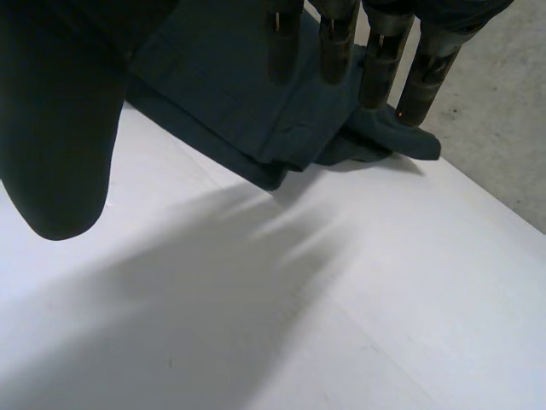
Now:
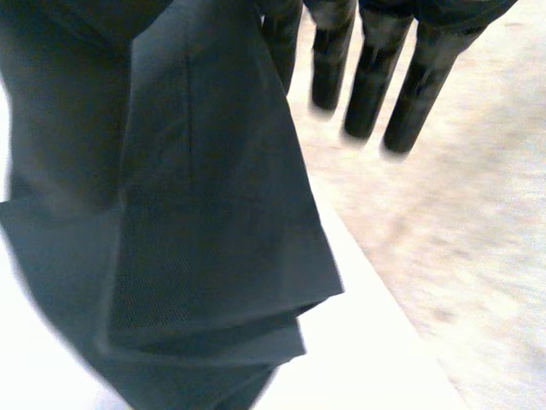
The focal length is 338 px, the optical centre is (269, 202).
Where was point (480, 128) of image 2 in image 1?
out of view
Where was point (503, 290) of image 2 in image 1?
[508, 61]
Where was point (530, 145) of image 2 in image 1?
out of view
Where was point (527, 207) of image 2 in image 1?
out of view
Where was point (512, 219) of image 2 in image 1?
out of view
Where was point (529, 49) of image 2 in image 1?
out of view
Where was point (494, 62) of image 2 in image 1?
out of view
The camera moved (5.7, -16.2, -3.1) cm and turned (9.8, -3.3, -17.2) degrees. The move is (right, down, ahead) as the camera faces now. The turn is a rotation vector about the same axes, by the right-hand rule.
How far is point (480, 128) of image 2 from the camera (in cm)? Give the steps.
In image 1: out of view, so can't triangulate
Estimated depth ≈ 61.3 cm
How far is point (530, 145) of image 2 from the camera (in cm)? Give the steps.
In image 1: out of view, so can't triangulate
Estimated depth ≈ 56.5 cm
